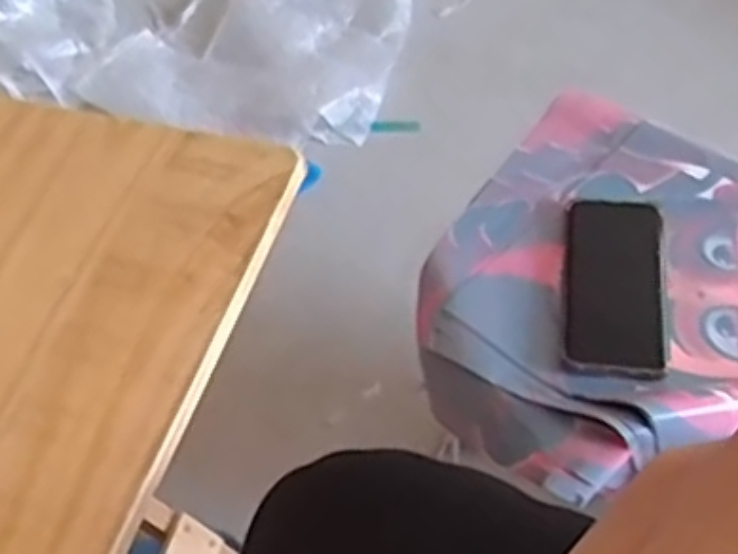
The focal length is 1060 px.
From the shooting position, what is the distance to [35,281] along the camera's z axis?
0.742m

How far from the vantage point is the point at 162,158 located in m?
0.789

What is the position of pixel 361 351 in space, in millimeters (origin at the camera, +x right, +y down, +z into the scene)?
(-9, 91, 1281)

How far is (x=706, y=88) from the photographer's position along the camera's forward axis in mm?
1448

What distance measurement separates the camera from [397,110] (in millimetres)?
1478

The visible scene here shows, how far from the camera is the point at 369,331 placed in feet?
4.280

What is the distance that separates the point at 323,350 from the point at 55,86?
1.927ft

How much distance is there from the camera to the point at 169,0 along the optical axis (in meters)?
1.648

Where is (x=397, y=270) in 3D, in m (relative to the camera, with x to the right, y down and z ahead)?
(0.037, -0.009, 1.375)

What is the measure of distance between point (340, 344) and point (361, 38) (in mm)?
502

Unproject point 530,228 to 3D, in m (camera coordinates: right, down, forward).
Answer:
(0.130, -0.039, 0.847)

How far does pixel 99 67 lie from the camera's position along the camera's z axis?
1.543m

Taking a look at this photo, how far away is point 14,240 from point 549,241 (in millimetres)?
401

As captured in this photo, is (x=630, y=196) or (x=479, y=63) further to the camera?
(x=479, y=63)

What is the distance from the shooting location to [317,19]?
1581 mm

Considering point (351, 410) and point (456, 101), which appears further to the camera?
point (456, 101)

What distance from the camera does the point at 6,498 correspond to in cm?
64.5

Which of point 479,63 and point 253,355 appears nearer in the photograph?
point 253,355

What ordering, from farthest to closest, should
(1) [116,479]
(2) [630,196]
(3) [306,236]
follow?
(3) [306,236] > (2) [630,196] > (1) [116,479]

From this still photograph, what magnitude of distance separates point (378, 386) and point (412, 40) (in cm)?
55.8

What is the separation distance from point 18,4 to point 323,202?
617 mm

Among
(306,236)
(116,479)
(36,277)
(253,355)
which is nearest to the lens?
(116,479)

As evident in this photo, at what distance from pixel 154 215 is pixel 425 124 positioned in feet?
2.550
